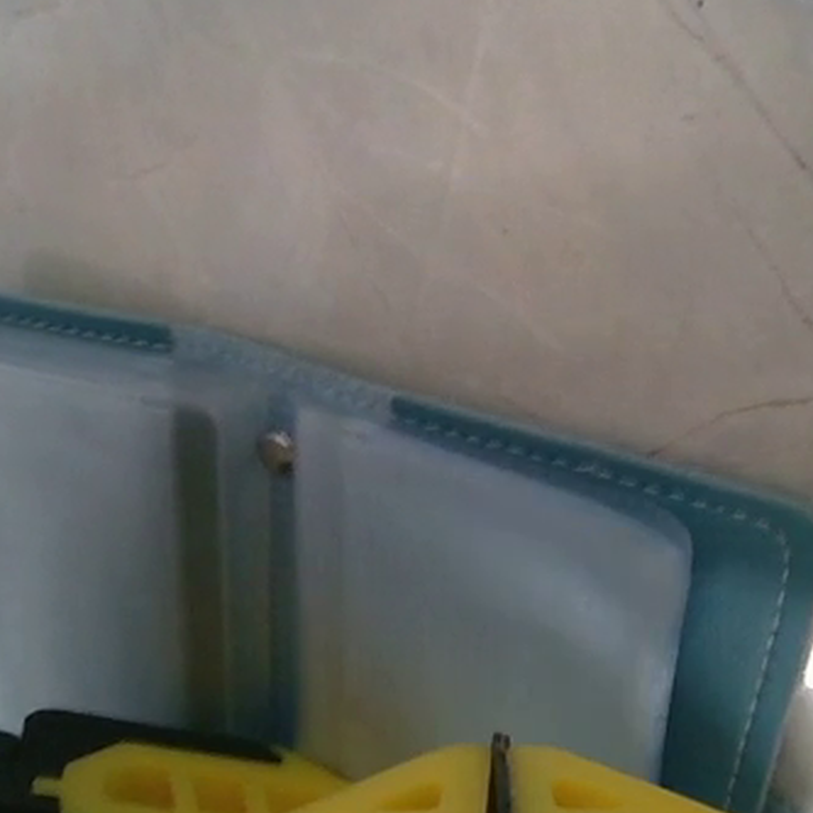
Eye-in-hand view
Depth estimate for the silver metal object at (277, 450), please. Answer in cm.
14.0 cm
